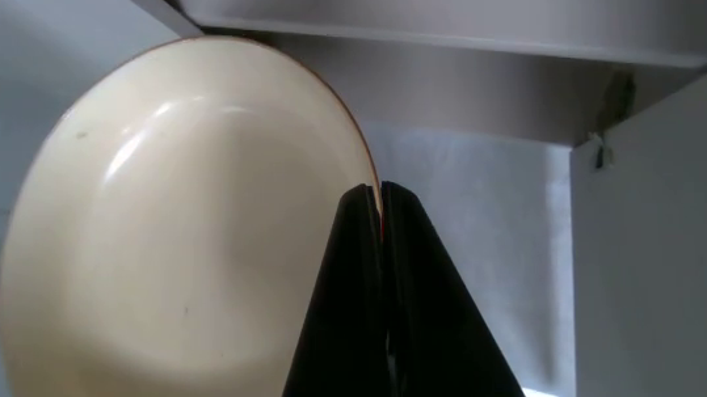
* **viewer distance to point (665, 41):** 29.0 centimetres
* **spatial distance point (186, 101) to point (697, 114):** 32.0 centimetres
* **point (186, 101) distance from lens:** 16.3 centimetres
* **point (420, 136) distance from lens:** 72.0 centimetres
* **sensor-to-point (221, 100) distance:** 16.1 centimetres
